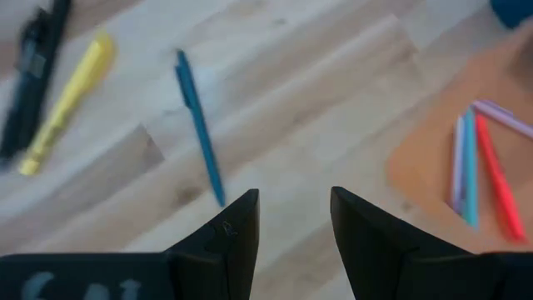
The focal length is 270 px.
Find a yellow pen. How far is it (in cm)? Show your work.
Pixel: (67, 99)
Opposite edges: (28, 174), (111, 36)
Apparent span = √((111 − 28)² + (174 − 36)²) = 161 px
True span ≈ 13.6 cm
Depth = focal length × true span / apparent span = 270 × 13.6 / 161 = 22.8 cm
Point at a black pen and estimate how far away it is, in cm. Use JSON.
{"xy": [34, 75], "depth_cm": 22.3}
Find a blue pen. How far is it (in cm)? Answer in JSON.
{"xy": [198, 125], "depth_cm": 24.2}
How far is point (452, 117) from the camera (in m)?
0.271
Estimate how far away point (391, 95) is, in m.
0.265
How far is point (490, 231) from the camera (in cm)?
27.3
